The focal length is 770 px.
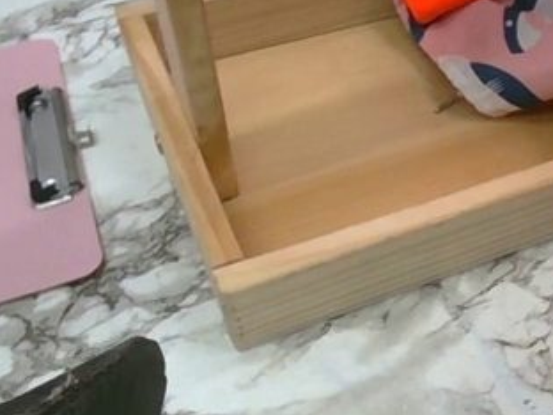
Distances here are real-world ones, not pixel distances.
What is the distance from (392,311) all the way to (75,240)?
0.181m

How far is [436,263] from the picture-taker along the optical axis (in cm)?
40.1

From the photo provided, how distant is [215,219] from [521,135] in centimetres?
21.0

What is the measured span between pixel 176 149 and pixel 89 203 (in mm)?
78

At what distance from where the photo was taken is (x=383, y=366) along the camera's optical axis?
383mm

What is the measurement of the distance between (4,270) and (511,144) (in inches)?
11.86

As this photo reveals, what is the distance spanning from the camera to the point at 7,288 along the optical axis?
0.437 meters

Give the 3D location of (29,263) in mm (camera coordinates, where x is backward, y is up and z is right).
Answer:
(-446, -31, -130)

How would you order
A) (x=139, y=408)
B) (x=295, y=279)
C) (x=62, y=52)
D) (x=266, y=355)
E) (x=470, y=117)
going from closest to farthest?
1. (x=139, y=408)
2. (x=295, y=279)
3. (x=266, y=355)
4. (x=470, y=117)
5. (x=62, y=52)

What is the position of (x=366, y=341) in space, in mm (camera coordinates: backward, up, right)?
(-394, -69, 47)

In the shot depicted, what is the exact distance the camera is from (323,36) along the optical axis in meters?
0.552

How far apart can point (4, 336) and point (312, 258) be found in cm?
16.8

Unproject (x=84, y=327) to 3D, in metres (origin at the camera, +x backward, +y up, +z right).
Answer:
(-0.418, -0.062, -0.096)

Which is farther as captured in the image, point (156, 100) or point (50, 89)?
point (50, 89)

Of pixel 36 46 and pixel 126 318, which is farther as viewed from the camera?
pixel 36 46

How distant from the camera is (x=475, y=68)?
0.473m

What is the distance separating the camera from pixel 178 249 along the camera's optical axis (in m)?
0.447

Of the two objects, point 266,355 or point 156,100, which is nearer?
point 266,355

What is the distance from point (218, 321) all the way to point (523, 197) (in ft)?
0.565

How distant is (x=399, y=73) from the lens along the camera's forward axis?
20.55 inches

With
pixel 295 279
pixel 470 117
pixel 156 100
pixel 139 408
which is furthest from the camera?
pixel 470 117

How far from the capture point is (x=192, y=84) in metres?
0.395

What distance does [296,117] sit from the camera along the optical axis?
1.642 feet
